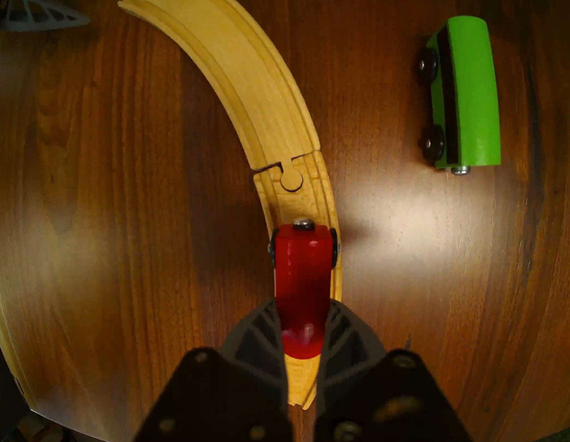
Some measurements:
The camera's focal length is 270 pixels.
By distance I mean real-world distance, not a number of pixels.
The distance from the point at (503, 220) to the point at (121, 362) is 0.294m.
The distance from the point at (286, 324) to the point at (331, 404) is 0.053m.
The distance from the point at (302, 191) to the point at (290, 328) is 0.071m.
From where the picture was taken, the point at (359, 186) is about 0.153m away.
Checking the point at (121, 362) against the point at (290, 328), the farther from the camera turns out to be the point at (121, 362).
